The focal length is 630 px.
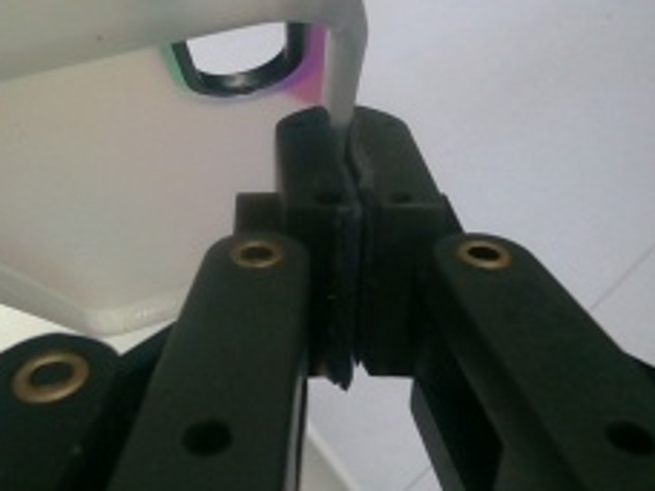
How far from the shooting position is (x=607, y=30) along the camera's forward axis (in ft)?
1.45

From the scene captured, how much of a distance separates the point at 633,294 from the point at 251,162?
0.894 feet

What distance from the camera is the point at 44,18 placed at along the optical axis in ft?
0.26

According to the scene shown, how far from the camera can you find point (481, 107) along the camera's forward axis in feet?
1.28

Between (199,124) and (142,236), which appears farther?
(142,236)

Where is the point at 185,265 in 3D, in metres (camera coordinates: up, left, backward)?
(-0.006, 0.042, -0.183)

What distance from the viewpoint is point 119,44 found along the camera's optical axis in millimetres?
83

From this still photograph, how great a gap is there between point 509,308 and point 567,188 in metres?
0.32

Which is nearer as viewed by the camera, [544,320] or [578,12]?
[544,320]

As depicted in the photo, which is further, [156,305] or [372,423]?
[372,423]

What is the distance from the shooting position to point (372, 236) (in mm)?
89

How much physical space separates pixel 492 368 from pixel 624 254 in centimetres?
32.5

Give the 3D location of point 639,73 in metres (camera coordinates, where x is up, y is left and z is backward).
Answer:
(0.117, -0.209, -0.425)

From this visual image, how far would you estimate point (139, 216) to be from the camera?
0.518 ft

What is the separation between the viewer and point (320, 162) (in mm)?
99

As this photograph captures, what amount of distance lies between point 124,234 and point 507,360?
12.3cm

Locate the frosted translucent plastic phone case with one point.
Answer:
(15, 142)

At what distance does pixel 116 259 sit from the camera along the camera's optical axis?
172 mm
